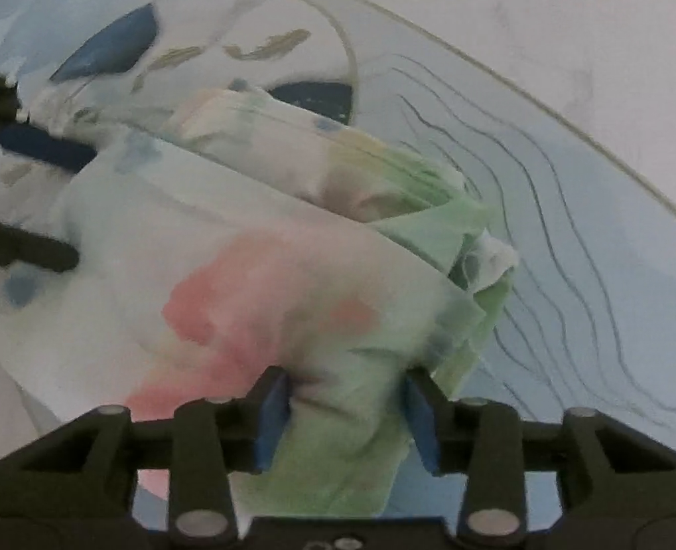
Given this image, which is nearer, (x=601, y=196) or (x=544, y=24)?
(x=601, y=196)

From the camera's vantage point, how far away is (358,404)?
130 mm

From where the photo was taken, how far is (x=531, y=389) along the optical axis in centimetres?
17.3

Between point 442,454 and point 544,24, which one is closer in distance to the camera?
point 442,454

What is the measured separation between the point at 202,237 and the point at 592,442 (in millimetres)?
131

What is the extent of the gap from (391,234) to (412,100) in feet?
0.38

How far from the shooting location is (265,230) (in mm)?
152

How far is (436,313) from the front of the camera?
133 millimetres

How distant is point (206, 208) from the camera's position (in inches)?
6.48

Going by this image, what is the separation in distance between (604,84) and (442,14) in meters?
0.10

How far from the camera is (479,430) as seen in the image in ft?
0.28

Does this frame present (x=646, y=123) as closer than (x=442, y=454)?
No

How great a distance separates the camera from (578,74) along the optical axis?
21.8 cm

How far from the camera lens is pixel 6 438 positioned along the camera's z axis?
0.21 m

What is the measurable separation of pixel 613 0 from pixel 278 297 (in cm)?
26.9

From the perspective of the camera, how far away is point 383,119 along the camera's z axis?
0.745 feet

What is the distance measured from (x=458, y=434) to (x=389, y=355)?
41 mm

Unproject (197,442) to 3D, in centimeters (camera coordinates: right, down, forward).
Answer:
(-2.4, 2.8, 7.7)

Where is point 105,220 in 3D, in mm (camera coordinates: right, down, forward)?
(-103, -24, 200)

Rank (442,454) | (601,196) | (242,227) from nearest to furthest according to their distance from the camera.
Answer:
1. (442,454)
2. (242,227)
3. (601,196)

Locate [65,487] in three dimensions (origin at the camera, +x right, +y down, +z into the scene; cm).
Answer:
(-3.9, 3.1, 5.8)

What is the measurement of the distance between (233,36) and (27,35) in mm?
234

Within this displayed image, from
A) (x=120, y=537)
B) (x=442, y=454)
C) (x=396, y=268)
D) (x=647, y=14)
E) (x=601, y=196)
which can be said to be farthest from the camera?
(x=647, y=14)
